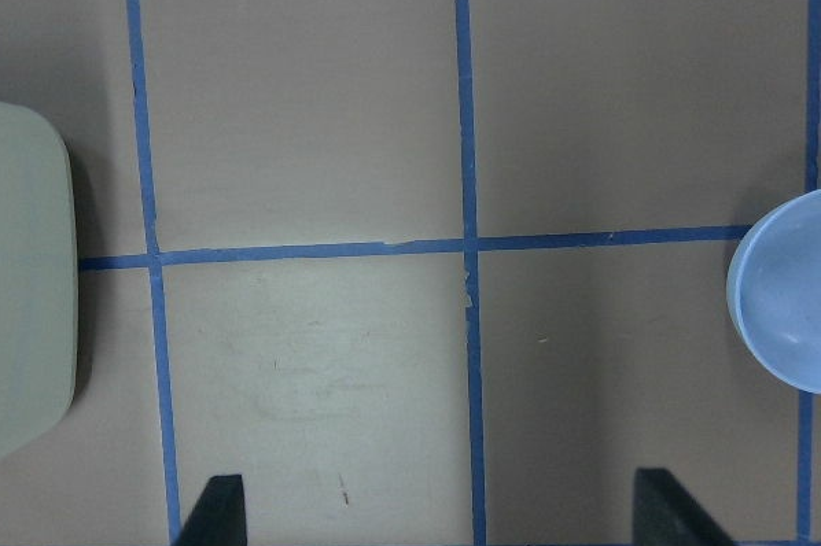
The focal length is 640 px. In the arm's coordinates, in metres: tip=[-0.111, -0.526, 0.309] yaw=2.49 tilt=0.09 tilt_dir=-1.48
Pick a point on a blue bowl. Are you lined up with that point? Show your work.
Blue bowl: pixel (773, 281)
Going straight down, the gripper lands at: (432, 315)
Error right in the image ≈ 0.240 m
Error up in the image ≈ 0.021 m
Image right, in the arm's axes = (cos(yaw), sin(yaw)) = (cos(2.49), sin(2.49)) = (-0.795, 0.606)
Image up, in the arm's axes = (-sin(yaw), cos(yaw)) = (-0.606, -0.795)
Move = error right × image right + error up × image up = 0.240 × (-0.795, 0.606) + 0.021 × (-0.606, -0.795) = (-0.204, 0.129) m
Target = tip + move = (-0.111, -0.526) + (-0.204, 0.129) = (-0.315, -0.397) m
Length of the move = √((-0.204)² + 0.129²) = 0.241 m
Lined up (within 0.02 m)? 0.241 ≥ 0.02, so no
